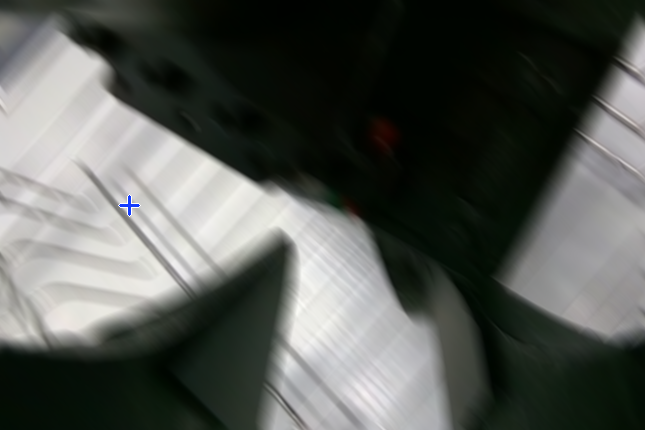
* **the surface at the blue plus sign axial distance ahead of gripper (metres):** 0.102
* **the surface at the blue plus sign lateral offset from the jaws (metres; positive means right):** -0.155
